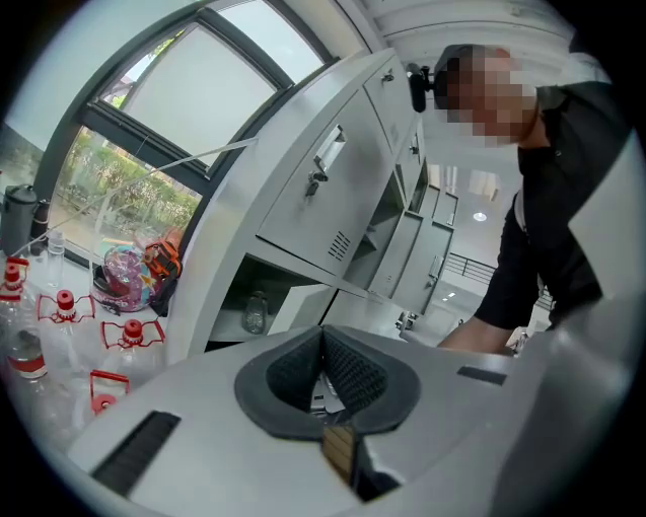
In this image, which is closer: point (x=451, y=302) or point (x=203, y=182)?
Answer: That's point (x=203, y=182).
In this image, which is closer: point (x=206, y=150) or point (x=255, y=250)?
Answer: That's point (x=255, y=250).
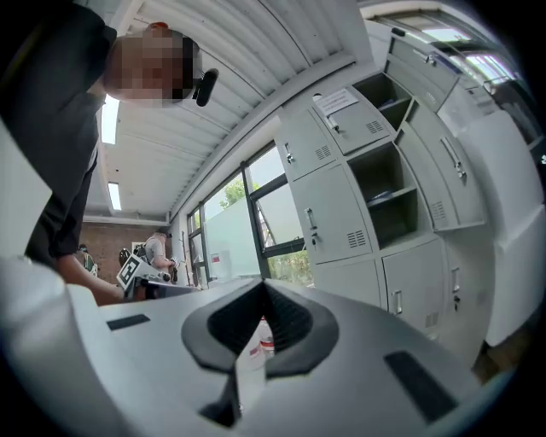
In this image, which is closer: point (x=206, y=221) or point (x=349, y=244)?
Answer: That's point (x=349, y=244).
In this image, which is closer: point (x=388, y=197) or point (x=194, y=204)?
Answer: That's point (x=388, y=197).
